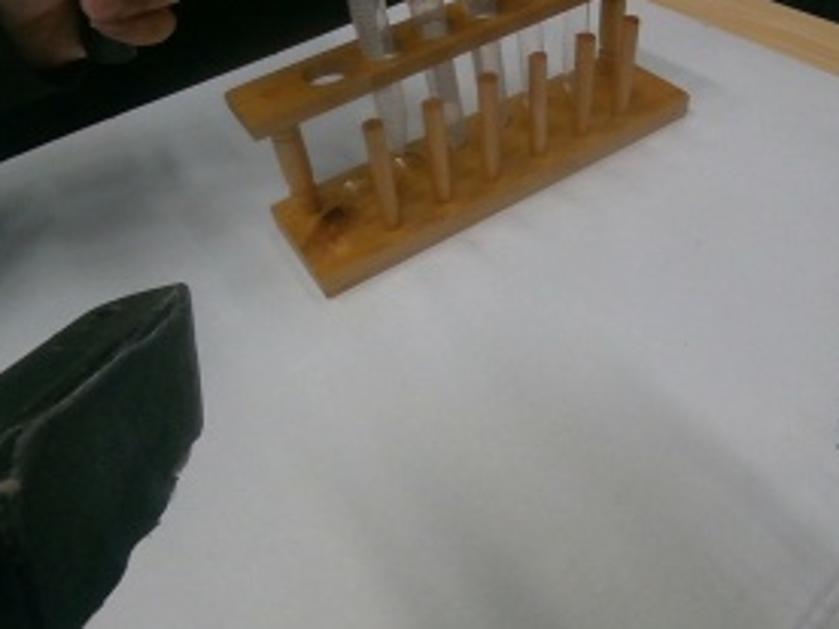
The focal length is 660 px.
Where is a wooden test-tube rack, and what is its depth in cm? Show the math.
Location: (375, 214)
Edge pixels: (289, 189), (634, 45)
Size in the image = √((634 − 289)² + (189 − 45)²) = 374 px
True size ≈ 19.4 cm
Depth = focal length × true size / size in the image = 660 × 19.4 / 374 = 34.2 cm
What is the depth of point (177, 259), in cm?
35.1
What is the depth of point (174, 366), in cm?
7.9
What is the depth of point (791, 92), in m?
0.399
